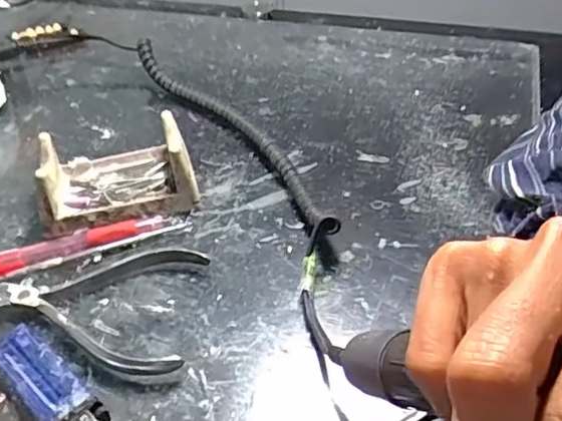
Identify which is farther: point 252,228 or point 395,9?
point 395,9

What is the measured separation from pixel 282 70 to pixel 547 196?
310 millimetres

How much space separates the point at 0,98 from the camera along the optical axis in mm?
481

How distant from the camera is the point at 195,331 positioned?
320mm

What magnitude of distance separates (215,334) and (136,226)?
0.302ft

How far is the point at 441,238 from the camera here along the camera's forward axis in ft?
1.203

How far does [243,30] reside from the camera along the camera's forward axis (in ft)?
1.938

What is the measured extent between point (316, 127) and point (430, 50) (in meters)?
0.159

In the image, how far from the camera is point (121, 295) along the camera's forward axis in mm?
339

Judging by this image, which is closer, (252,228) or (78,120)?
(252,228)

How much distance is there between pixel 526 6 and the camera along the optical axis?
1.302 meters

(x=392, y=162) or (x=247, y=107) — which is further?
(x=247, y=107)

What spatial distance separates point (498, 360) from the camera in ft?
0.405

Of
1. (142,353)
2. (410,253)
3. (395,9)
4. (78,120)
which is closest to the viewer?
(142,353)

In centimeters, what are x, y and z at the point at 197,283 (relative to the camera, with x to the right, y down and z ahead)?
(-4.8, 4.2, 34.4)

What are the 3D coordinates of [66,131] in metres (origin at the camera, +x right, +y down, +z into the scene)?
(-0.167, -0.061, 0.467)

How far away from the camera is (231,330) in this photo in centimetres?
32.0

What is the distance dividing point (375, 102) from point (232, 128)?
0.388 feet

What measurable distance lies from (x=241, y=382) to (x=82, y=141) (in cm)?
24.8

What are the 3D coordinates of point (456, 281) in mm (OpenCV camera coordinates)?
(50, 20, 174)

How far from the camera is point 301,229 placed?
1.232 feet

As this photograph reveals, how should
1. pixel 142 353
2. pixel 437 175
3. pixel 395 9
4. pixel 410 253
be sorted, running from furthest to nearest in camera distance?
pixel 395 9 → pixel 437 175 → pixel 410 253 → pixel 142 353
